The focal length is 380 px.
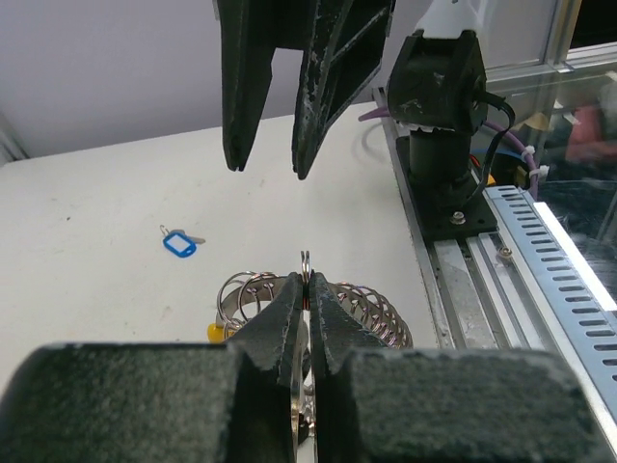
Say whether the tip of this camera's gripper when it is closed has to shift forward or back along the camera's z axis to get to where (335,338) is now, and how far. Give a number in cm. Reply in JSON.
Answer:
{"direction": "back", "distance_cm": 6.6}

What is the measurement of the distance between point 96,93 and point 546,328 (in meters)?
0.767

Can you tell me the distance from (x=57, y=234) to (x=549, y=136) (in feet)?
2.094

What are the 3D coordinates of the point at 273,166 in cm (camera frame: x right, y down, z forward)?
(-4.9, -9.4, 51.9)

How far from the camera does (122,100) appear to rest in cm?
68.9

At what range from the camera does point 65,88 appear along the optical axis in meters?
0.678

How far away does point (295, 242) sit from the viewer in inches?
15.54

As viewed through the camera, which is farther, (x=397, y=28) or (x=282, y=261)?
(x=397, y=28)

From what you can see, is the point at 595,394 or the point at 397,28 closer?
the point at 595,394

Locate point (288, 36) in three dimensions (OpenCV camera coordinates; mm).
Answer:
(-9, -87, 165)

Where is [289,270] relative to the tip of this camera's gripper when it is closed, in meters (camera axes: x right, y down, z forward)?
(-0.019, 0.016, 0.216)

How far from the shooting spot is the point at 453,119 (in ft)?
1.068

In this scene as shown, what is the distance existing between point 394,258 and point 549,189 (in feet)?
0.615

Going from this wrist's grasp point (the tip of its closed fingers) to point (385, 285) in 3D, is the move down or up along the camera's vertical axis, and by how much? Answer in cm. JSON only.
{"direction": "down", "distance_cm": 2.6}

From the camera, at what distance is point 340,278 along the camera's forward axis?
34.7cm

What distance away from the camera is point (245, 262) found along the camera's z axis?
1.261 feet

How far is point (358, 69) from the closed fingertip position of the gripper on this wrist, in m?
0.092

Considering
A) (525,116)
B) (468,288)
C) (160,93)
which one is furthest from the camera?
(160,93)

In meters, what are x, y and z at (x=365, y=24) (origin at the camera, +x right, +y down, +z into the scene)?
(0.022, -0.081, 0.145)

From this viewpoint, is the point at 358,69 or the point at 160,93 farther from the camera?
the point at 160,93

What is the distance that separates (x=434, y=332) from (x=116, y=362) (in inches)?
11.23

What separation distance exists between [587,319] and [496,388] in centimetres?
31.2

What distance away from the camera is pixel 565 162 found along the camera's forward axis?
0.418 meters

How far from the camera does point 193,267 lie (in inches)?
15.42

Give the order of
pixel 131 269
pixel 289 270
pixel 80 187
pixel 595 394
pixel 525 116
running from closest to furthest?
pixel 595 394 → pixel 289 270 → pixel 131 269 → pixel 525 116 → pixel 80 187

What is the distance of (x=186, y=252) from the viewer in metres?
0.410

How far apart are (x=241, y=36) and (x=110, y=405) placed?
116 millimetres
